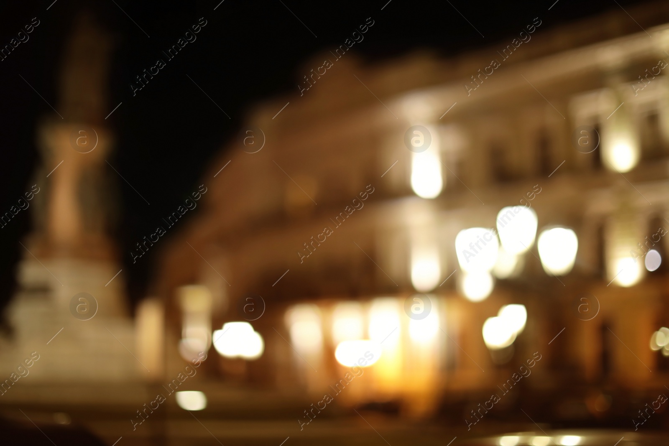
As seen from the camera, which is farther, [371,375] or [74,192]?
[371,375]

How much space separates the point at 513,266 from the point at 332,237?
8817 millimetres

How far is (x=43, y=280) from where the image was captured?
18.4 metres

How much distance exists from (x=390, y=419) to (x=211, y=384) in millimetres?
9503

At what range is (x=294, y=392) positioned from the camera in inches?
1005

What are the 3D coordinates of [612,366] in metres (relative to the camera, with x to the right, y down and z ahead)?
(8.55, 4.41, 21.16)

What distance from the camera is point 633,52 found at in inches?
845

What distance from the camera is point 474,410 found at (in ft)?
55.4

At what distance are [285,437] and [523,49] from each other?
16.7 m

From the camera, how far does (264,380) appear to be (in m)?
29.8

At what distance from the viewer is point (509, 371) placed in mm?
22141

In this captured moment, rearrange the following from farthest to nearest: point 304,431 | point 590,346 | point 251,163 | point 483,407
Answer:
point 251,163 > point 590,346 > point 483,407 > point 304,431

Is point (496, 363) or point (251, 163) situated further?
point (251, 163)

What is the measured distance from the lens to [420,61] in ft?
86.0

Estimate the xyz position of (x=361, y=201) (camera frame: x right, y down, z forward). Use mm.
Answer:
(1081, -868, 28031)

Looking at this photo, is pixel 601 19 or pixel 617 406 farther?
pixel 601 19

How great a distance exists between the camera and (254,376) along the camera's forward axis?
30.0m

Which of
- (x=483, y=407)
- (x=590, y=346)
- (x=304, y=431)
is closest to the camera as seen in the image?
(x=304, y=431)

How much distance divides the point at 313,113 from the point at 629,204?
1491 cm

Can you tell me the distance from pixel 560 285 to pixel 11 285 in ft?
51.7

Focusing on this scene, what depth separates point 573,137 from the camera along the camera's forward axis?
2350 cm

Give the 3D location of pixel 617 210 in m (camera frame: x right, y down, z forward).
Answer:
(8.96, -0.38, 21.81)

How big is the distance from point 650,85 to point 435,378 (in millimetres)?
11903
